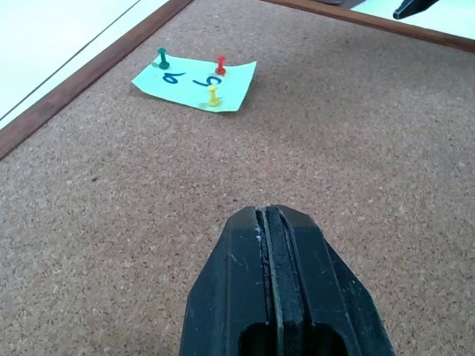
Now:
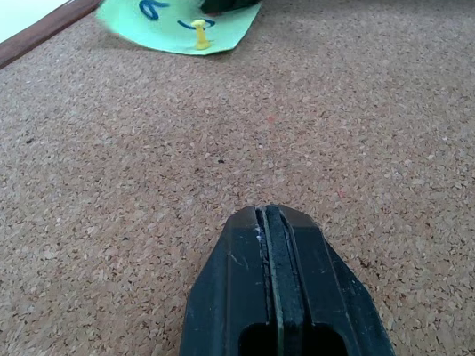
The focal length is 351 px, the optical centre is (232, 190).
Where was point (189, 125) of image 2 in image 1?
[210, 170]
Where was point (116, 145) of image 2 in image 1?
[160, 185]
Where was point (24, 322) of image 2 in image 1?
[120, 307]
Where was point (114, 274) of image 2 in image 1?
[173, 277]
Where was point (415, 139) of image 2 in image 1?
[362, 187]
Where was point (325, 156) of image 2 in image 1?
[303, 198]
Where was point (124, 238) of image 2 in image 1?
[173, 255]
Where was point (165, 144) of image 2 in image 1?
[195, 185]
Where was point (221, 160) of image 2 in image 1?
[234, 199]
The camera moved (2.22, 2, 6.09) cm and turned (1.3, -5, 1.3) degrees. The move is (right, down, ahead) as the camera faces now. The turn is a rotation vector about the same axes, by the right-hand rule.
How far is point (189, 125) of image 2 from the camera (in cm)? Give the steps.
In image 1: (210, 170)
Lens distortion: small
Without the rotation = (210, 170) rotated by (-1.3, 5, -1.3) degrees = (240, 178)
Shift in y = 178 − 125 = 53 px
Pixels from centre = 178 − 190 = -12 px
Depth = (focal length × move down − pixels from centre × move ahead) ÷ shift = (351 × 2 − (-12) × 6.09) ÷ 53 = (702 − (-73.08)) ÷ 53 = 775.08 ÷ 53 = 14.6 cm
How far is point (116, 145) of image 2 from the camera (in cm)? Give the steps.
In image 1: (160, 185)
Lens distortion: small
Without the rotation = (160, 185) rotated by (-1.3, 5, -1.3) degrees = (191, 194)
Shift in x = 191 − 116 = 75 px
Pixels from centre = 191 − 232 = -41 px
Depth = (focal length × move right − pixels from centre × move ahead) ÷ shift = (351 × 2.22 − (-41) × 6.09) ÷ 75 = (779.22 − (-249.69)) ÷ 75 = 1028.91 ÷ 75 = 13.7 cm
